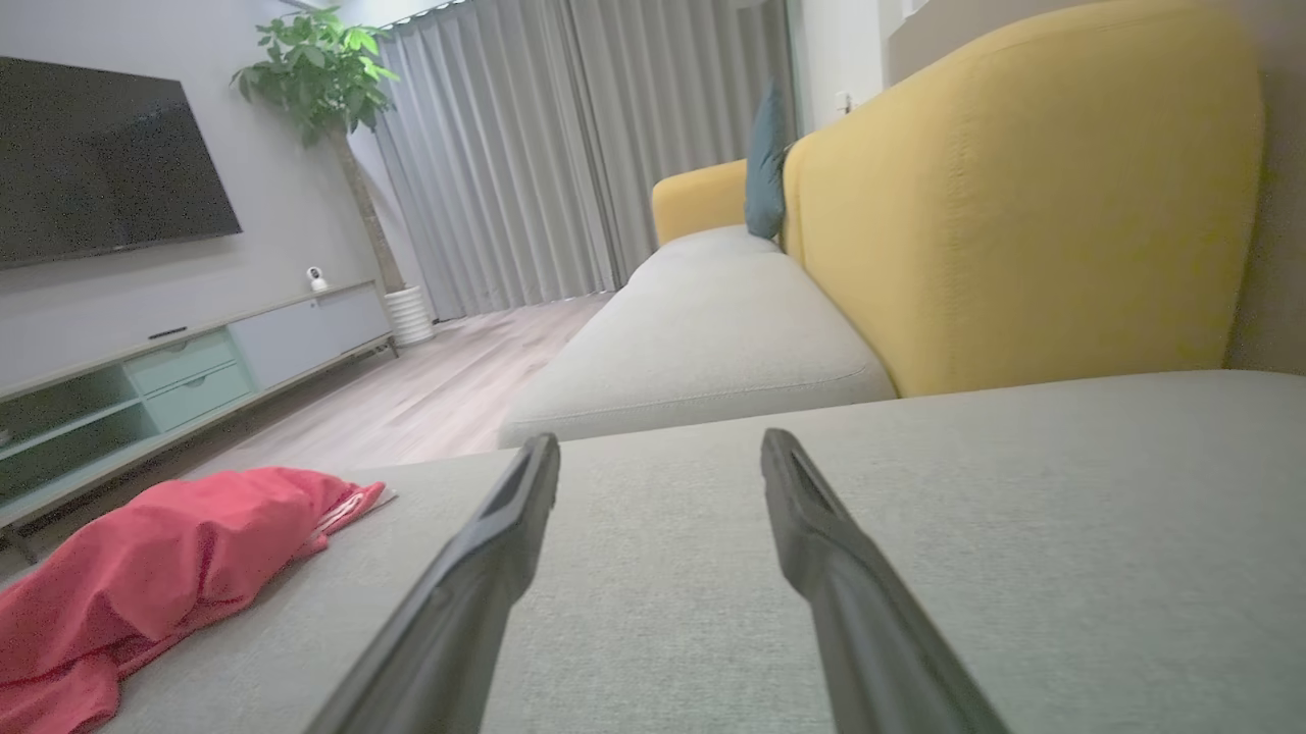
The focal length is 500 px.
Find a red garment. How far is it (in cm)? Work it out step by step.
Pixel: (152, 571)
Endpoints: (113, 509), (205, 625)
Size in the image = √((205 − 113)² + (625 − 509)²) = 148 px
Physical size ≈ 9.6 cm
Depth = focal length × physical size ÷ size in the image = 500 × 9.6 ÷ 148 = 32.4 cm
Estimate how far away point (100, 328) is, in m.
1.92
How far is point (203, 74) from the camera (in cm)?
244.0
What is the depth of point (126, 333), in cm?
200.8
